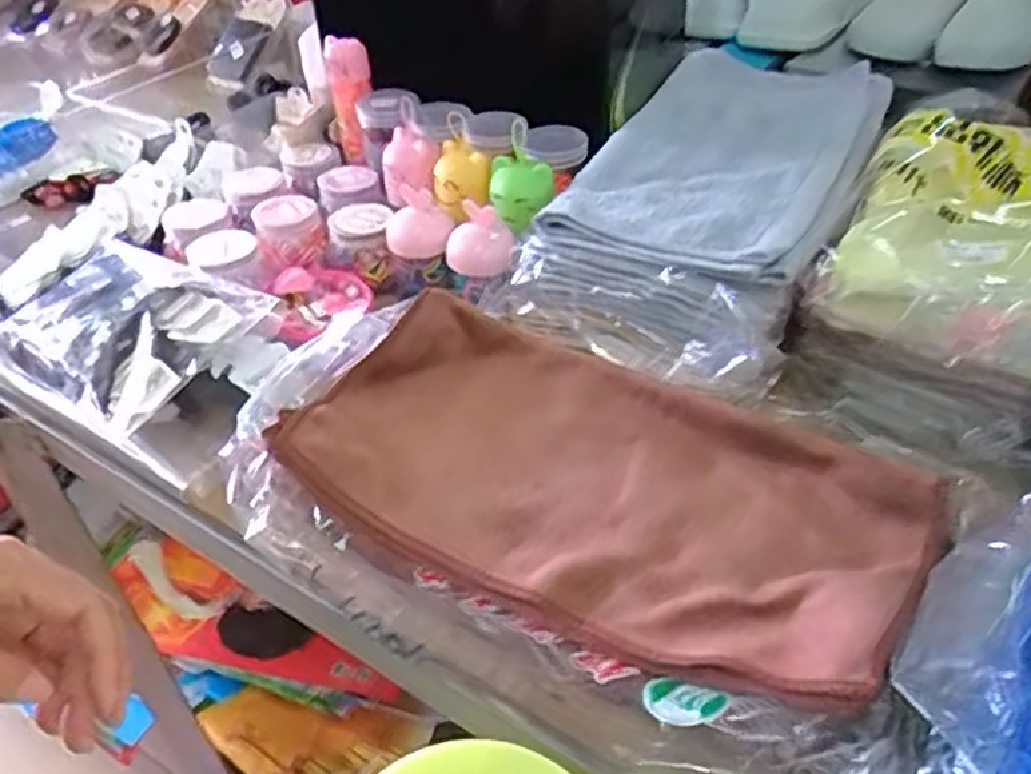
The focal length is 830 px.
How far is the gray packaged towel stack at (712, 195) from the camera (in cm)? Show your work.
Edge pixels: (483, 305), (890, 82)
Actual size ≈ 36.0 cm
Size in the image = √((890 − 483)² + (305 − 82)²) = 464 px
Distance = focal length × actual size / size in the image = 830 × 36.0 / 464 = 64.4 cm
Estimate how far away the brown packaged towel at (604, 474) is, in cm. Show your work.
Edge pixels: (282, 411), (898, 642)
Actual size ≈ 36.8 cm
Size in the image = √((898 − 282)² + (642 − 411)²) = 658 px
Distance = focal length × actual size / size in the image = 830 × 36.8 / 658 = 46.4 cm
